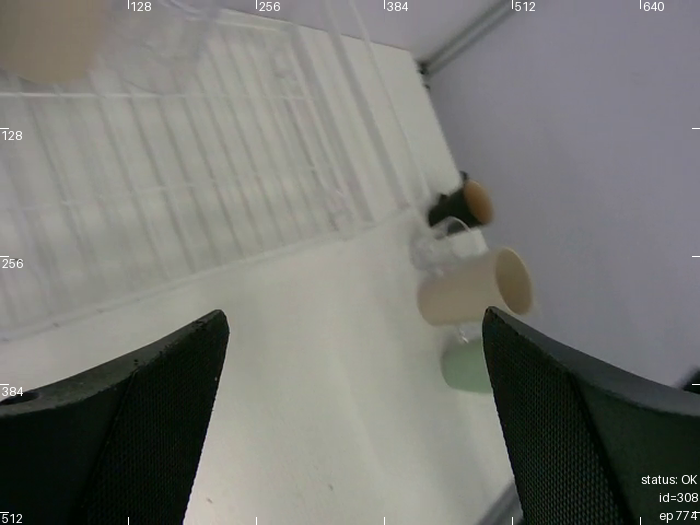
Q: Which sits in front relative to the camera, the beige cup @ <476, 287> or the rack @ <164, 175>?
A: The rack
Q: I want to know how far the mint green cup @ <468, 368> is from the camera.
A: 54 cm
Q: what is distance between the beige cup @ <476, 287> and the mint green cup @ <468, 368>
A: 11 cm
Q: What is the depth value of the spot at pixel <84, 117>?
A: 37 cm
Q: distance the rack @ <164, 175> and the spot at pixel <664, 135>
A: 65 cm
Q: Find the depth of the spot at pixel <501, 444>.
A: 61 cm
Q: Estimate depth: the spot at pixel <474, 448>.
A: 57 cm
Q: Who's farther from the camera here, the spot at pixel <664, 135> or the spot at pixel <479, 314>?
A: The spot at pixel <664, 135>
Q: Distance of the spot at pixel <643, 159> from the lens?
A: 62 cm
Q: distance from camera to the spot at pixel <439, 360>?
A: 58 cm
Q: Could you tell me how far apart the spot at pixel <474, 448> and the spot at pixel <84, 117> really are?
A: 58 cm
